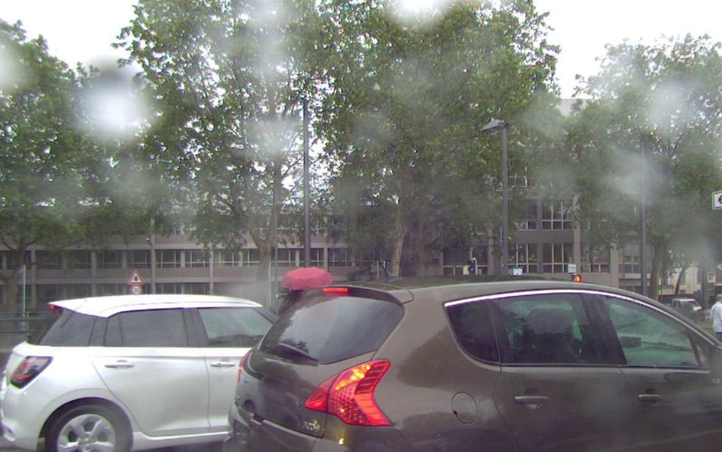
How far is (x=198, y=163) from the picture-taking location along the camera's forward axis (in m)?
37.9

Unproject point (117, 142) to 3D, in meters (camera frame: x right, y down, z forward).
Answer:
(-13.64, -4.41, 36.00)

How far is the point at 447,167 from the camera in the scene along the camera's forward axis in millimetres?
30769

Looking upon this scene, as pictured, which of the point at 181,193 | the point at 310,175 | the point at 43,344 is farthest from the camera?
the point at 310,175

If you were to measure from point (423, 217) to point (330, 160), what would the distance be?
580 inches

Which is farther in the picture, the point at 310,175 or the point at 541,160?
the point at 541,160

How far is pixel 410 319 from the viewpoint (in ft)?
10.0

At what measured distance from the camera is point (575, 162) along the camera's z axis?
4510cm

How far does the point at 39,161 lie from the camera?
4626 centimetres

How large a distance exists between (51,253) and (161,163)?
881 inches

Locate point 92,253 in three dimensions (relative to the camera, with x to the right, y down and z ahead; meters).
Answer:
(-25.40, 2.58, 60.06)

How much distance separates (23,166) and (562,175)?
40.1m

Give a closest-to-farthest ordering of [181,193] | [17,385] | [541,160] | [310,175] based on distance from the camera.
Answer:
[17,385]
[181,193]
[310,175]
[541,160]

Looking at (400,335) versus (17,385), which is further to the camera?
(17,385)

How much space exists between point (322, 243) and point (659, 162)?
3040 cm

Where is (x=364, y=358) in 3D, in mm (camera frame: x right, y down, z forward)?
(18, 602, 2920)

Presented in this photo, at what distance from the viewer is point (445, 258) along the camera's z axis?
205ft

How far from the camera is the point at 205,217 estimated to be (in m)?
37.9

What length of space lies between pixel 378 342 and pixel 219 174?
31095mm

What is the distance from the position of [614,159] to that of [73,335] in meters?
45.4

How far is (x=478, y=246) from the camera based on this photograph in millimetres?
54960

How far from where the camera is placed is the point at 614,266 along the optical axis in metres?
60.4

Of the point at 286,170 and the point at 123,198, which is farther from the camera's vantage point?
the point at 123,198
